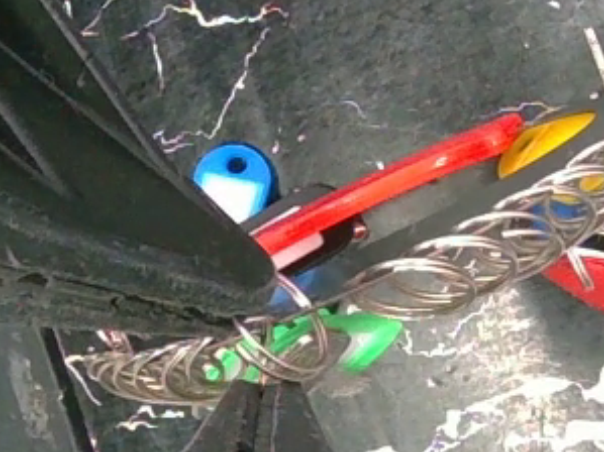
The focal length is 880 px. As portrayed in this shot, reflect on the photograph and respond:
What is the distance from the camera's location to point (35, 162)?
0.398ft

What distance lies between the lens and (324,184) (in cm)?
24.7

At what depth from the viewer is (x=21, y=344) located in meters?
0.309

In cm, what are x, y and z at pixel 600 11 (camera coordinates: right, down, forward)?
(7.2, -5.1, 21.4)

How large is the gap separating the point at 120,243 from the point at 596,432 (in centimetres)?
15.1

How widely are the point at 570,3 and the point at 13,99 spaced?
5.69 inches

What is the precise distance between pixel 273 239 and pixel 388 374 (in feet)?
0.228

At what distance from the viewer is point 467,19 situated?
22.9 cm

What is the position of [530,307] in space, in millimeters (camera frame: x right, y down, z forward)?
(59, 21, 227)

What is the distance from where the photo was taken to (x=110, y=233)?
4.73 inches

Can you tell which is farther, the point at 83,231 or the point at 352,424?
the point at 352,424

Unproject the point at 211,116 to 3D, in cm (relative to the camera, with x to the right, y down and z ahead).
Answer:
(-2.7, -3.2, 26.4)

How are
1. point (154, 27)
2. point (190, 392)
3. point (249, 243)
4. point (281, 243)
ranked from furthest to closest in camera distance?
1. point (154, 27)
2. point (281, 243)
3. point (190, 392)
4. point (249, 243)

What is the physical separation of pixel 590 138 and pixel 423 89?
0.077m

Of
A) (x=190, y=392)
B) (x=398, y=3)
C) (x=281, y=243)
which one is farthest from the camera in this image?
(x=398, y=3)

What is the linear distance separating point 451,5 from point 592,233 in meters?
0.094

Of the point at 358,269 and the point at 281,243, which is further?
the point at 281,243

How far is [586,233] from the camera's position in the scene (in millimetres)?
157

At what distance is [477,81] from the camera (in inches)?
9.00

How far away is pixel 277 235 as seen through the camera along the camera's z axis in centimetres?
19.7

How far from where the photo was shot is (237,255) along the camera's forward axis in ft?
0.449

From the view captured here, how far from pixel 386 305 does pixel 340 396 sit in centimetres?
10.3

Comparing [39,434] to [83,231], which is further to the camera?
[39,434]
